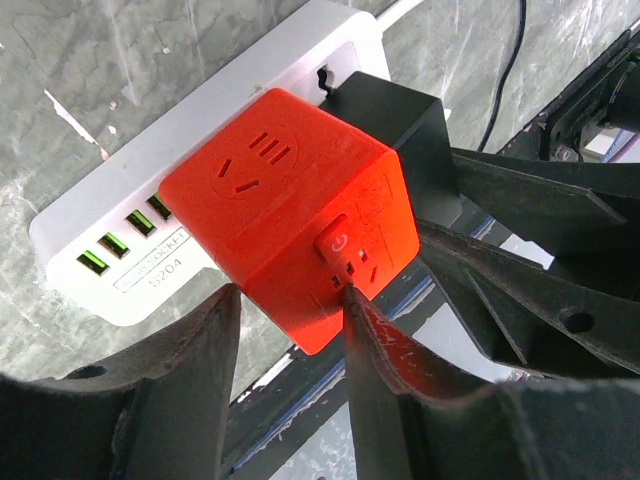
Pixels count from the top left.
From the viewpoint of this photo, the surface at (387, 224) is 139 mm away.
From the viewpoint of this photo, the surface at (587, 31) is 336 mm away.
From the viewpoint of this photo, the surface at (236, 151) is 141 mm away.
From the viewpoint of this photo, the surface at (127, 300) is 168 mm away.
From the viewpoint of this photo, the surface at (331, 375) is 349 mm away.
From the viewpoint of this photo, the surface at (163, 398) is 66 mm away.
